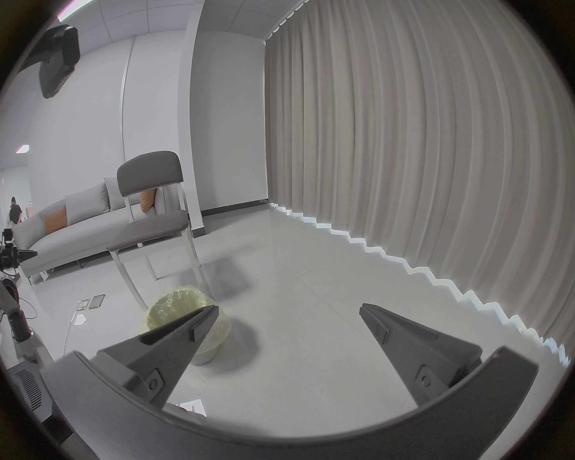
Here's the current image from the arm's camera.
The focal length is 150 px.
Operator: distance the spot at (229, 98) and the spot at (316, 364)
Answer in m. Number only.
Robot: 2.82
Operator: Estimate how far from the lens the spot at (314, 232) is. Answer in m. Number only.
Robot: 1.54
Operator: Now find how far the spot at (196, 207) is from the spot at (161, 223). Answer in m. Number only.
Robot: 0.88
Operator: How far away from the viewer does the spot at (316, 364) sit (m)? Number only.
Robot: 0.46
Operator: Tell me the distance from the camera to the spot at (251, 118). Answer in m. Number only.
Robot: 1.98
Operator: Could you check which is nearer to the camera, the spot at (161, 223) or the spot at (271, 197)?
Robot: spot at (161, 223)
Operator: What is the distance between the camera and the spot at (229, 98) (m)? Number only.
Robot: 1.70
Operator: So how far away from us is the spot at (196, 207) in this picture (m)? Number only.
Robot: 1.40
